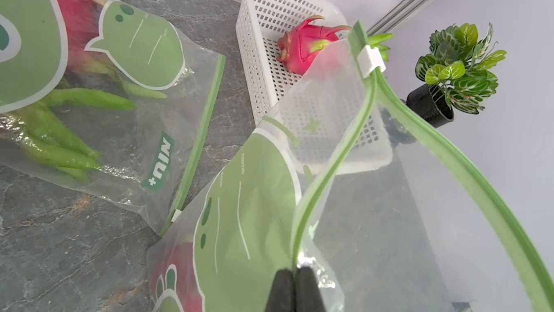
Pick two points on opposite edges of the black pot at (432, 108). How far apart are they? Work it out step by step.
Physical size ≈ 8.5 cm
Edge pixels: (418, 87), (440, 125)
Apparent size = √((440 - 418)² + (125 - 87)²) = 44 px
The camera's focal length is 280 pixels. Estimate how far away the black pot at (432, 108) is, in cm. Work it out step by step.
Distance = focal length × physical size / apparent size = 280 × 8.5 / 44 = 54.1 cm
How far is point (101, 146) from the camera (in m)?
0.275
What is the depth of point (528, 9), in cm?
60.3
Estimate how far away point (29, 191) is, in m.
0.276
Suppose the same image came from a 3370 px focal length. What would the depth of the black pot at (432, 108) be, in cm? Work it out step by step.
Distance = focal length × physical size / apparent size = 3370 × 8.5 / 44 = 651.0 cm
